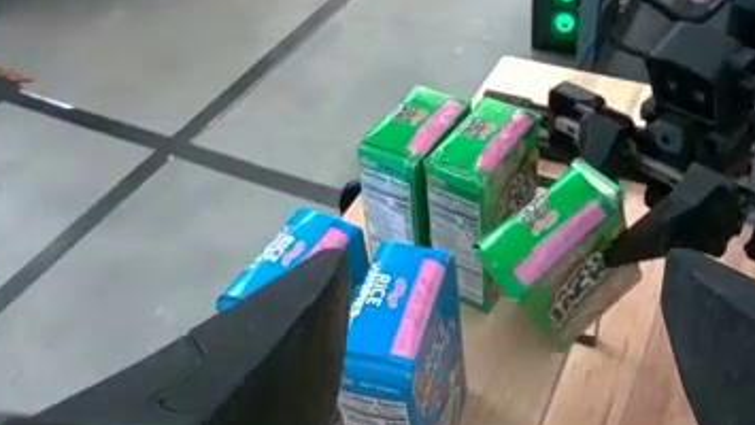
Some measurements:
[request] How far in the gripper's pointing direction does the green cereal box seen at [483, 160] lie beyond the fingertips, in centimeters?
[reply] 27.4
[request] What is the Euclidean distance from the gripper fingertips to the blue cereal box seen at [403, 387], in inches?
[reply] 8.2
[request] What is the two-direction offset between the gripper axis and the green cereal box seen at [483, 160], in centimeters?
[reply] right: 0.6, then down: 7.8
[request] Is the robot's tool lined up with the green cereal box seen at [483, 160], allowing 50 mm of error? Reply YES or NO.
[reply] NO
